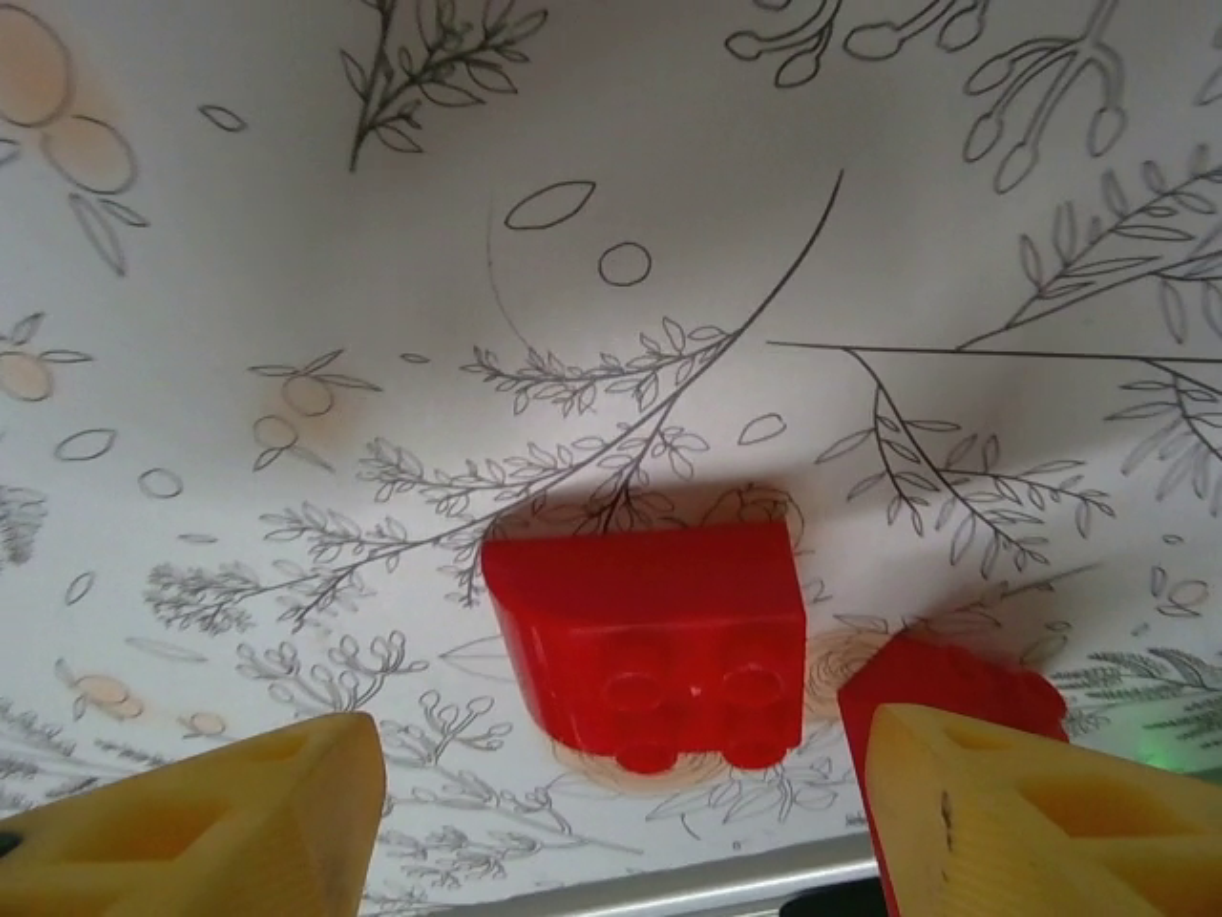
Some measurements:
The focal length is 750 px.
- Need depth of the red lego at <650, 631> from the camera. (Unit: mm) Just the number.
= 101
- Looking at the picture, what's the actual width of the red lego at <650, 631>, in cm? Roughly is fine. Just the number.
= 4
